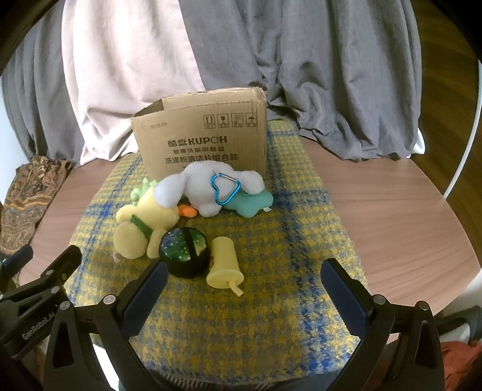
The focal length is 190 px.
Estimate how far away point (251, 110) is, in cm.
24.7
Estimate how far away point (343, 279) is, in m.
0.077
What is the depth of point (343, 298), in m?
0.073
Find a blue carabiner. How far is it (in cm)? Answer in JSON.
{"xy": [224, 191], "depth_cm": 24.4}
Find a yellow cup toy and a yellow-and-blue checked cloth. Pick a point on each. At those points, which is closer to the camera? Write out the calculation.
Yellow cup toy: at (224, 265), depth: about 19.4 cm
Yellow-and-blue checked cloth: at (286, 240), depth: about 25.2 cm
Compare the depths: 19.4 < 25.2
Answer: yellow cup toy
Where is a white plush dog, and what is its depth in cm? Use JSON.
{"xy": [208, 186], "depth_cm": 23.4}
